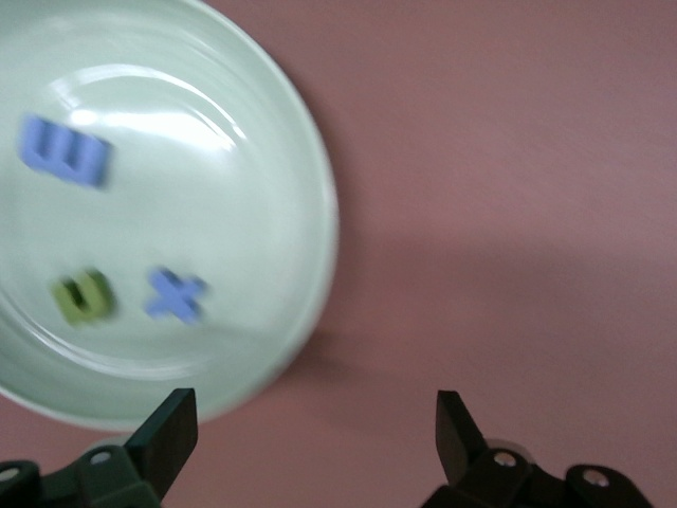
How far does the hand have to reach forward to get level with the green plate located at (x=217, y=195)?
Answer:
4.1 cm
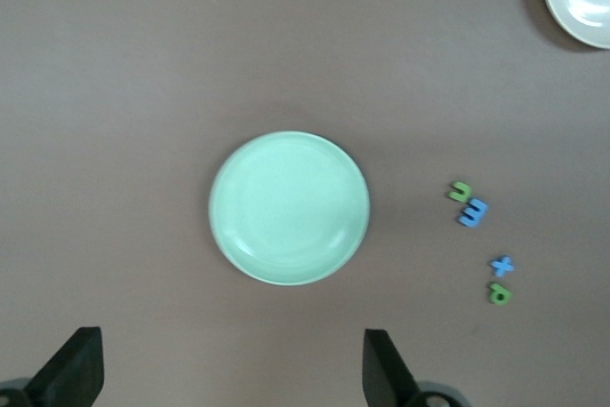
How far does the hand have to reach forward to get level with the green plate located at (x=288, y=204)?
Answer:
41.9 cm
